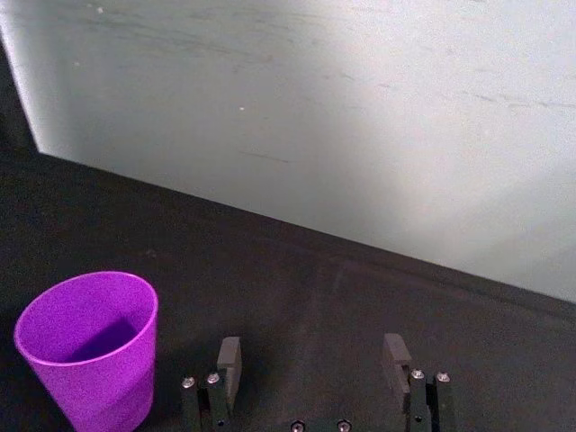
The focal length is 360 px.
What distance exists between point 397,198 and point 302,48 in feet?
1.063

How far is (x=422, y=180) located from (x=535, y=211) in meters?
0.196

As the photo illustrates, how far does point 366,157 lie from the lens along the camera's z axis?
663mm

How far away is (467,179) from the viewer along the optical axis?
622 mm

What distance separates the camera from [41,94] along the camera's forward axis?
0.854m

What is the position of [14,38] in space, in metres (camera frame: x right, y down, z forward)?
(-0.619, -0.406, 0.800)

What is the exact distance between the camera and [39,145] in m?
0.863

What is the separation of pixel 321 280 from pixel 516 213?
0.466m

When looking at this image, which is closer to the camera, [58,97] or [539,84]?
[539,84]

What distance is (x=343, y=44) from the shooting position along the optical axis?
0.585 m

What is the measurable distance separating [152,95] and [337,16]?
415mm

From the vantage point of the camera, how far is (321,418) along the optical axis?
0.791 ft

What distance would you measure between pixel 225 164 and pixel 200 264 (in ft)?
1.482

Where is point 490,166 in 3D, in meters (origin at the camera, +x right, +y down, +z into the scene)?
(0.347, -0.085, 0.599)

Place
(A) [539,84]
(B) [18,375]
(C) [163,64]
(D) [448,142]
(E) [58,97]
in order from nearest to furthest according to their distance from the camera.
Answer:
(B) [18,375], (A) [539,84], (D) [448,142], (C) [163,64], (E) [58,97]

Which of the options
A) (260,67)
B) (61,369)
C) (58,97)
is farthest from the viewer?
(58,97)

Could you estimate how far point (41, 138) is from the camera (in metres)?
0.887

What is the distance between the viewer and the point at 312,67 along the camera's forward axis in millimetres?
618

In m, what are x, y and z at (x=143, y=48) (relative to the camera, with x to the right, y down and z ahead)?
(-0.288, -0.339, 0.706)

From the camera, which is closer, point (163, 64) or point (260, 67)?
point (260, 67)

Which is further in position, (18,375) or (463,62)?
(463,62)

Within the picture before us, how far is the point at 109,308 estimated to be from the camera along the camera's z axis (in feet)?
0.699

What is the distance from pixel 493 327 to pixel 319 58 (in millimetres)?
489
